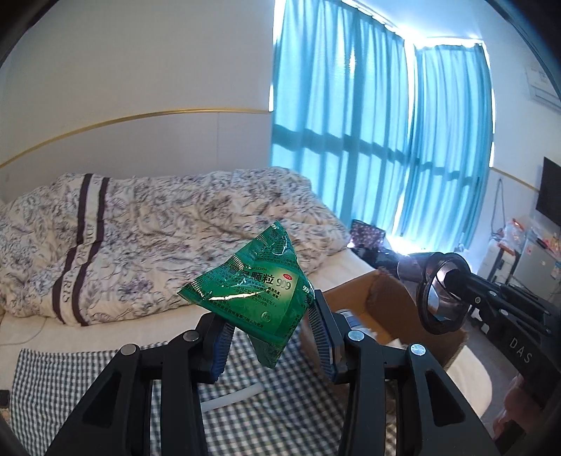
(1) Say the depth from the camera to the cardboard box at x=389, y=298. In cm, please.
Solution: Approx. 44 cm
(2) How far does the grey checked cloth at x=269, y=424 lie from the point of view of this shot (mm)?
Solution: Approx. 281 mm
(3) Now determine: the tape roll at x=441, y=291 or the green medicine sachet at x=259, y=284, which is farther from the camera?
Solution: The tape roll
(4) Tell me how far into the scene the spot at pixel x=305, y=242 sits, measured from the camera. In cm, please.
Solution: Approx. 66 cm
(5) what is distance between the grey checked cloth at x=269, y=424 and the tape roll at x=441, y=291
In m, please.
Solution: Approx. 0.36 m
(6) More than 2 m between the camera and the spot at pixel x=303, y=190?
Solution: No
